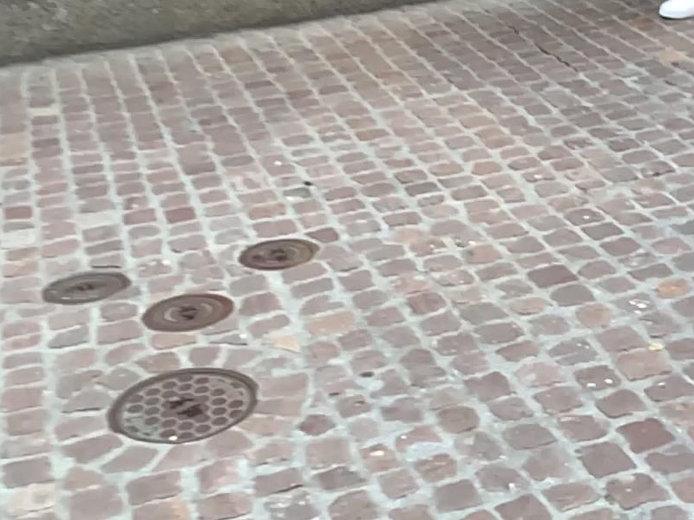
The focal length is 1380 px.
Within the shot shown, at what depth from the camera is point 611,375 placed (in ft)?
9.05

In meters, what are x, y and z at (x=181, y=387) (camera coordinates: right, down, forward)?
(-0.34, 0.26, 2.92)

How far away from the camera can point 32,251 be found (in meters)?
3.69

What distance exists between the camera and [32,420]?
2864mm

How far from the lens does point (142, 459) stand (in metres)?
2.67

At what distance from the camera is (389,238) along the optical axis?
3534 mm

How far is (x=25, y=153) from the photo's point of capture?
4407 millimetres

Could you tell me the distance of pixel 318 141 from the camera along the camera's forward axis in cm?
427

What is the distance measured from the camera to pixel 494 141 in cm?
411

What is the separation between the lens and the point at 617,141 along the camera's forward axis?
400 centimetres
